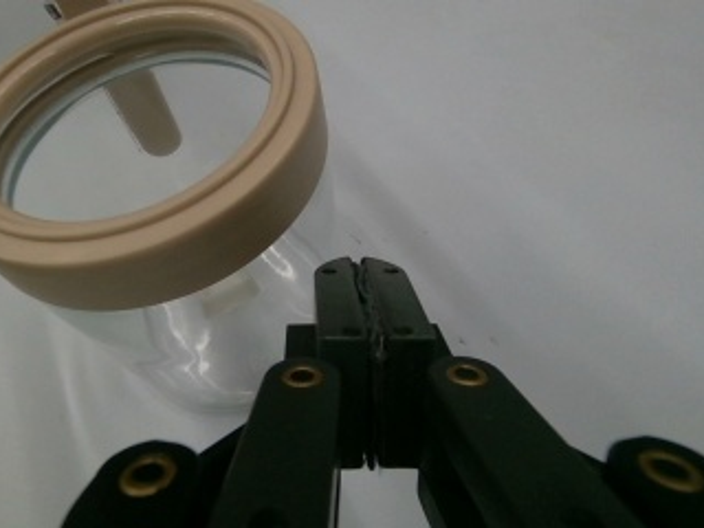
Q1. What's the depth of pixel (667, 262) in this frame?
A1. 17.4cm.

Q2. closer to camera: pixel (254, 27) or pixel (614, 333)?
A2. Pixel (254, 27).

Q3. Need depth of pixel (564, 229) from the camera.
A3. 18.3cm.

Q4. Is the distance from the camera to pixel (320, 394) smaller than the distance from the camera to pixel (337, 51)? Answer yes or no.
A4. Yes.

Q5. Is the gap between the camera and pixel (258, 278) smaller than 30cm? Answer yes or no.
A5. Yes.

